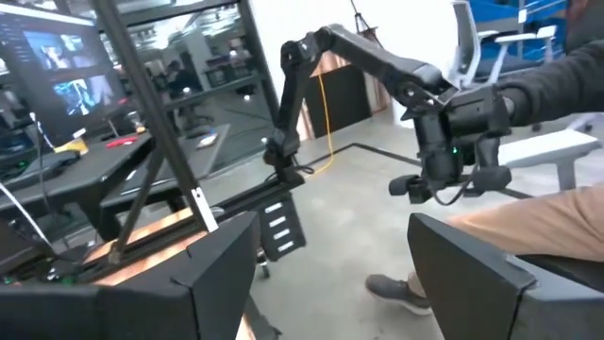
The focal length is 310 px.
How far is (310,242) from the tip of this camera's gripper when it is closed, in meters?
1.926

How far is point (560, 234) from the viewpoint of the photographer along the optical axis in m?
0.532

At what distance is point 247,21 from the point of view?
332.5 cm

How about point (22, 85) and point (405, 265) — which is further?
point (405, 265)

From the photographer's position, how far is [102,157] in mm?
1153

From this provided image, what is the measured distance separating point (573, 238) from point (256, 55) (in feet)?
11.389

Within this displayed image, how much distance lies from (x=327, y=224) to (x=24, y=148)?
2.861 m

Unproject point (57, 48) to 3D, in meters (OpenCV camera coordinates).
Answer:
(-0.756, -0.379, 0.922)

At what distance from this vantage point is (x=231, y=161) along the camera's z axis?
386.8 centimetres

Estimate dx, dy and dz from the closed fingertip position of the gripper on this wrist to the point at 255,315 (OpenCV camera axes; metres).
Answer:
(-0.089, 0.208, 0.375)

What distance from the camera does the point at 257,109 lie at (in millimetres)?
3821

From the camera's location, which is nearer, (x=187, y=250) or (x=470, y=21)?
(x=187, y=250)

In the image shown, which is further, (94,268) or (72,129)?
(72,129)

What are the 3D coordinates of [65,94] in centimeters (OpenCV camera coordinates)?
(-71.1, -23.2, 89.8)

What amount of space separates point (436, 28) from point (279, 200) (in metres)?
2.913

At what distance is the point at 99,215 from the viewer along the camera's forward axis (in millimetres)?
963

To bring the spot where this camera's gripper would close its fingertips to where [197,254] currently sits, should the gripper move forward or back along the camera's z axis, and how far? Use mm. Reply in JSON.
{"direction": "back", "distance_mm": 38}

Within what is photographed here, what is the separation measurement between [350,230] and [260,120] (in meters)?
2.328

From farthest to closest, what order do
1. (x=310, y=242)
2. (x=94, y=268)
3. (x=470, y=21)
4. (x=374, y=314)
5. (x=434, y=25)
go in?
1. (x=434, y=25)
2. (x=470, y=21)
3. (x=310, y=242)
4. (x=374, y=314)
5. (x=94, y=268)

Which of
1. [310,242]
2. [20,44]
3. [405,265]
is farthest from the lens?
[310,242]

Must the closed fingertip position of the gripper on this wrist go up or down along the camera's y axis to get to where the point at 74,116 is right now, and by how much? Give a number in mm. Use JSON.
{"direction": "up", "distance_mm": 188}

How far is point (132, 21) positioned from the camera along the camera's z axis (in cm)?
310.6

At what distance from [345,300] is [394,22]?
2.950 metres

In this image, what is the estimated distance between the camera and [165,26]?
3.257m

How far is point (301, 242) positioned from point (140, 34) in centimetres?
332.9

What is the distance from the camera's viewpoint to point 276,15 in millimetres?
3302

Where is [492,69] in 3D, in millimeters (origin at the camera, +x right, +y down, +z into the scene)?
(1552, -859, 2509)
